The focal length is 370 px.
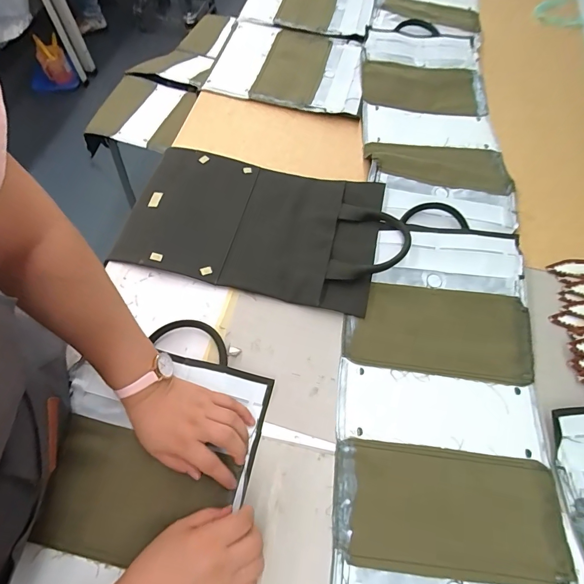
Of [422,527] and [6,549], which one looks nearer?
[6,549]

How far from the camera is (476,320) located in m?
0.511

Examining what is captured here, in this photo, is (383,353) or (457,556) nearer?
(457,556)

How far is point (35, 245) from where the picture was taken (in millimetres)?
299

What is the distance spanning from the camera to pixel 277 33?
0.812 meters

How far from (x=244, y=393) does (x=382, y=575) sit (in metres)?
0.232

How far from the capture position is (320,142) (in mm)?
658

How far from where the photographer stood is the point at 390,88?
0.731 meters

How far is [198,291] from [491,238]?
0.430 meters

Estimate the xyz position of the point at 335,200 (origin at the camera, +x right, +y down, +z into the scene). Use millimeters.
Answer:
(68, -141, 579)

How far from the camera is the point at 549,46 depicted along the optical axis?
34.19 inches

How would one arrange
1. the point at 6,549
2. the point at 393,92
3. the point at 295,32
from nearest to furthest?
the point at 6,549, the point at 393,92, the point at 295,32

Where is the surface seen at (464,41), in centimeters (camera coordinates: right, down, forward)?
(37.8, -54.7, 81.4)

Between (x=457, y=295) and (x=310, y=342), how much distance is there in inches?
8.79

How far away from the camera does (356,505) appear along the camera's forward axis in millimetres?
407

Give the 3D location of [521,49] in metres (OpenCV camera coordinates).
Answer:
(0.554, -0.587, 0.901)

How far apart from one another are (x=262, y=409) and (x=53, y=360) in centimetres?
24.6

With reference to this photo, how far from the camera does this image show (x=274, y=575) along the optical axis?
376 millimetres

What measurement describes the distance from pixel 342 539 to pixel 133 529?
0.214 meters

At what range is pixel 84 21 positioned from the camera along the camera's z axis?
7.063 feet

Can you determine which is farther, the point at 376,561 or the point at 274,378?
the point at 274,378

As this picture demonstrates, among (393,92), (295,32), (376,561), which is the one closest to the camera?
(376,561)

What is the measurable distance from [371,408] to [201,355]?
0.224 meters
